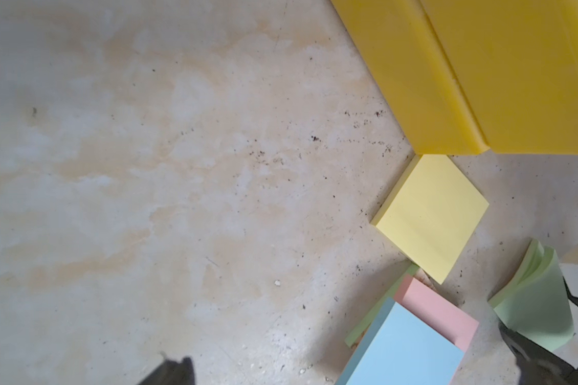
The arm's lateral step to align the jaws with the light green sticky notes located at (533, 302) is 17 cm right.
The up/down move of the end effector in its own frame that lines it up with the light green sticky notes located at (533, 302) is 14 cm down.
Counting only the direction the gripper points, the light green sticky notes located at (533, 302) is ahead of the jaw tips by 15 cm.
